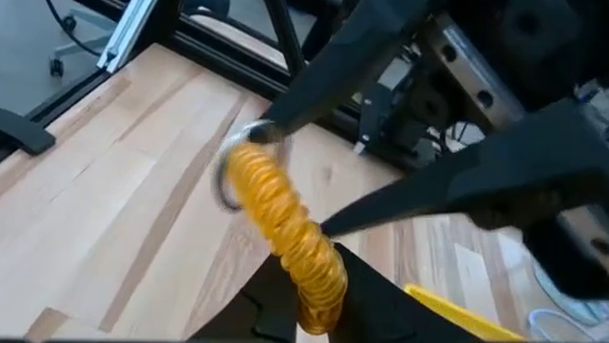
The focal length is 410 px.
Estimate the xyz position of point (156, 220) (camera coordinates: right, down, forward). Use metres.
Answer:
(-0.125, 0.042, 0.332)

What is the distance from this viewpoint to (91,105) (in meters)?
0.394

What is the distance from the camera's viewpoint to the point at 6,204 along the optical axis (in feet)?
0.911

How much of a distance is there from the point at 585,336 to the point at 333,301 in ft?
1.842

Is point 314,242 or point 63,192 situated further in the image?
point 63,192

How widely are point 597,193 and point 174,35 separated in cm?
52.3

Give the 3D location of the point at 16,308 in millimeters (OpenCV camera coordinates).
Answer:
(-180, 85, 233)

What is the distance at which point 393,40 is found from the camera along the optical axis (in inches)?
5.01

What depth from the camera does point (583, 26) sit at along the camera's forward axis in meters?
0.130

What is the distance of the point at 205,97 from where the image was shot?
1.629 ft

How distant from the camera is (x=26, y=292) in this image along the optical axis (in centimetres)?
24.2

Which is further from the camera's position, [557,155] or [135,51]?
[135,51]

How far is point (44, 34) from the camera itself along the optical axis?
5.867 feet

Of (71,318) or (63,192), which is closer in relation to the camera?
(71,318)

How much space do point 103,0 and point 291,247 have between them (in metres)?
0.569

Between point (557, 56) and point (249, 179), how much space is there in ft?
0.367

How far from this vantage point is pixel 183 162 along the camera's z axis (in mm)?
397
